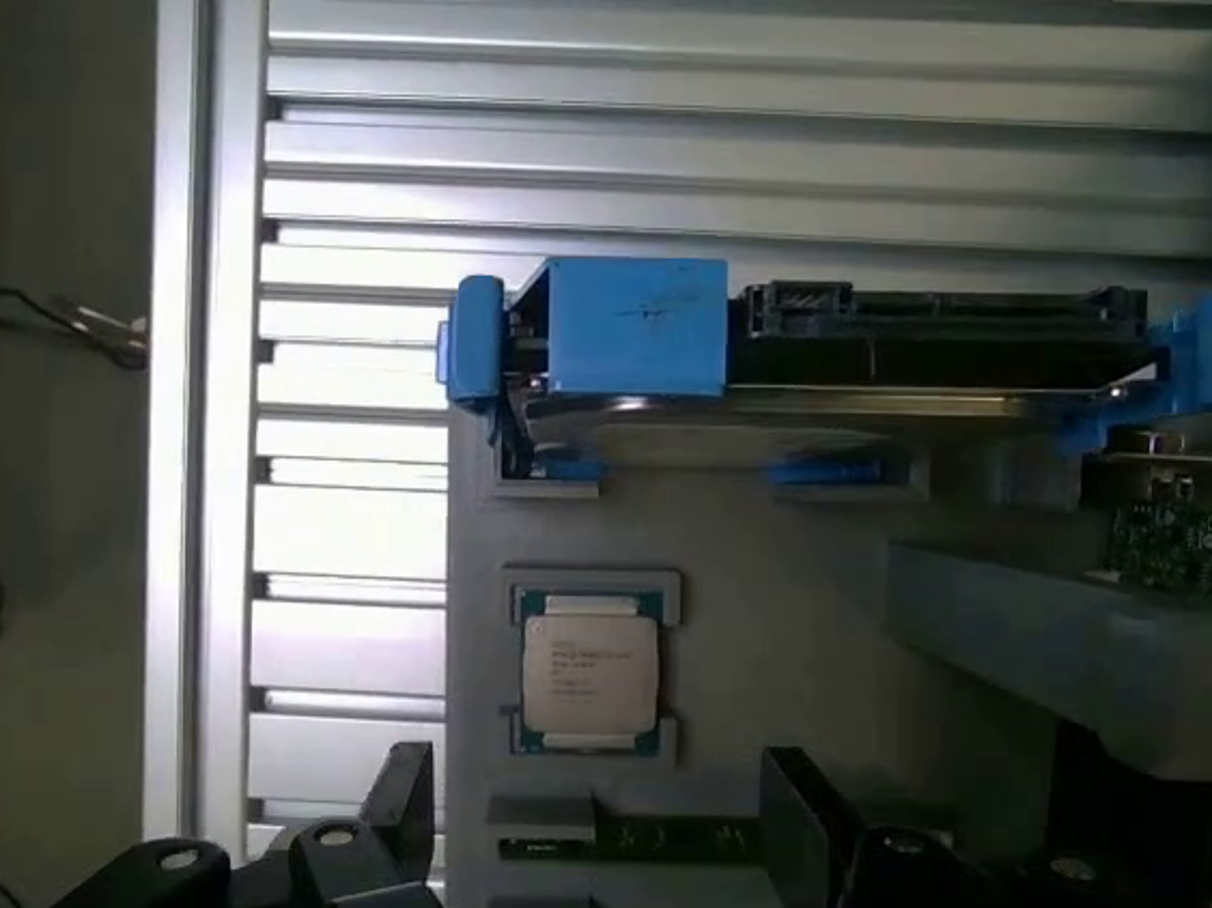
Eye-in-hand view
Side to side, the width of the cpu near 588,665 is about 43 millimeters.
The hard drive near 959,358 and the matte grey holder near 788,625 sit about 164 millimeters from each other.
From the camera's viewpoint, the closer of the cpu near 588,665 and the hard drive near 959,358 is the hard drive.
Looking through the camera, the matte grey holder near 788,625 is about 278 millimeters away.
